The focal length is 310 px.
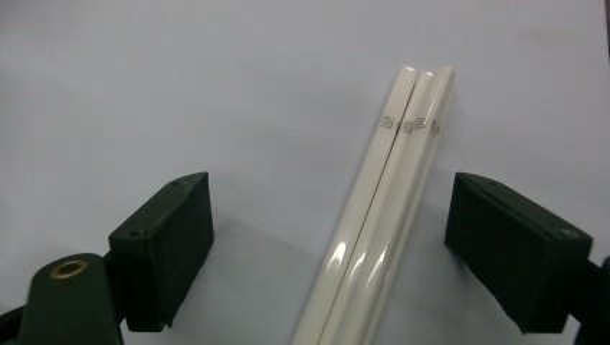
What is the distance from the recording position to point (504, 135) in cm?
12.2

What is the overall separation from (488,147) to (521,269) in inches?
2.71

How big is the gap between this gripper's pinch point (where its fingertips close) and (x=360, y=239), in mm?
23

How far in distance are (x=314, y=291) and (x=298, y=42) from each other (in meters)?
0.110

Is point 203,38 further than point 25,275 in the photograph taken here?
Yes

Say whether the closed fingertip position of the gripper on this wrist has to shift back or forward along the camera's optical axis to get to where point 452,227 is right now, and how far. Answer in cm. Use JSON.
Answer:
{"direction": "back", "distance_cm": 2.2}

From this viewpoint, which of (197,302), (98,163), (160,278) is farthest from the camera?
(98,163)

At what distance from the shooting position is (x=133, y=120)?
12.4 cm

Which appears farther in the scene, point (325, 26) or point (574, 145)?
point (325, 26)

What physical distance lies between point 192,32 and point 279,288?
0.408 ft

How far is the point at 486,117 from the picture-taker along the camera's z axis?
12.6 centimetres

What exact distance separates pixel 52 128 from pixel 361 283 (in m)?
0.130

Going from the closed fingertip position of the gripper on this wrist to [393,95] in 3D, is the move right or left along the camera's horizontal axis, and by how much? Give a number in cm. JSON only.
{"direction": "right", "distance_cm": 2.6}

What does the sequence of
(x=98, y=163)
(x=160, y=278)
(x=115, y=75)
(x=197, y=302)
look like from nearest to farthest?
(x=160, y=278) → (x=197, y=302) → (x=98, y=163) → (x=115, y=75)

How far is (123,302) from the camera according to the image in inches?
2.37

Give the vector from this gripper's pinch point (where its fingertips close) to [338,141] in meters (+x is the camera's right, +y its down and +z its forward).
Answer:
(0.004, -0.018, 0.007)

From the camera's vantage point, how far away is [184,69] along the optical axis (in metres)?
0.137

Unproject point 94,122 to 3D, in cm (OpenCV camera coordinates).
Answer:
(-8.4, -2.0, 12.4)

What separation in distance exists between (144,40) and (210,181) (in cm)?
8.5

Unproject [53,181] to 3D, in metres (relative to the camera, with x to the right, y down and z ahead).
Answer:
(-0.090, 0.003, 0.112)

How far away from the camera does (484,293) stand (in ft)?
0.311

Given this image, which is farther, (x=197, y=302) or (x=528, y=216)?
(x=197, y=302)

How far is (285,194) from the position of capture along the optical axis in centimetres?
11.0

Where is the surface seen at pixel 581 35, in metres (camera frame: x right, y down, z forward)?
(0.134, -0.066, 0.150)

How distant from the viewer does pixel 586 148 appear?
120 millimetres

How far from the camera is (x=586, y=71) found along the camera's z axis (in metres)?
0.139
